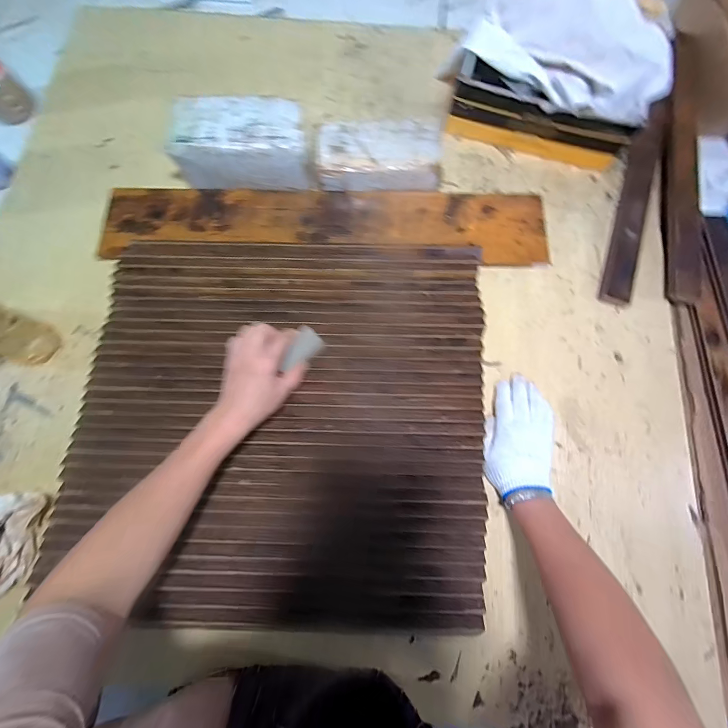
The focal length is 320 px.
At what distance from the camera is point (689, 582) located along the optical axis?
0.43m

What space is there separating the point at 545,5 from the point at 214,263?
27.96 inches

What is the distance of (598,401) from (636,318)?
16.1 centimetres

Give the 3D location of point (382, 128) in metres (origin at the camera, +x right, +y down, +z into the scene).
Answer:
(0.031, -0.400, 0.542)

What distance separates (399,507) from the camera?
430 mm

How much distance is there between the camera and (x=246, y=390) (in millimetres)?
374

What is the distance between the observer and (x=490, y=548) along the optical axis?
1.469 feet

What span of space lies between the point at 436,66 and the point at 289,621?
0.95 m

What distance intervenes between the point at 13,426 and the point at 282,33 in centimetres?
88.5

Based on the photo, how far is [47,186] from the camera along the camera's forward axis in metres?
0.56

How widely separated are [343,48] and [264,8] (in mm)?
231

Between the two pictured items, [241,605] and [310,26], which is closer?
[241,605]

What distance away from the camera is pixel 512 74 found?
52.6 centimetres

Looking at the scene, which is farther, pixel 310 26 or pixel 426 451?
pixel 310 26

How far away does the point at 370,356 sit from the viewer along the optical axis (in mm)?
465

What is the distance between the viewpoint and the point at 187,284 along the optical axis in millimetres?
496

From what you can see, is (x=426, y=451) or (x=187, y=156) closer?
(x=426, y=451)

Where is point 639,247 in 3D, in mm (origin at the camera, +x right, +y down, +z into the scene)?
(461, -196, 536)

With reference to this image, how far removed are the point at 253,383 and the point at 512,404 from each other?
1.183 ft

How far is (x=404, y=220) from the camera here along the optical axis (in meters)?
0.54

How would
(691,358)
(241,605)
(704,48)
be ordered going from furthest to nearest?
(704,48)
(691,358)
(241,605)

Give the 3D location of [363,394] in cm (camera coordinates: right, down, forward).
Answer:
(-0.1, 4.4, 45.2)

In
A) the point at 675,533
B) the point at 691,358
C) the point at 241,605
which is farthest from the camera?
the point at 691,358
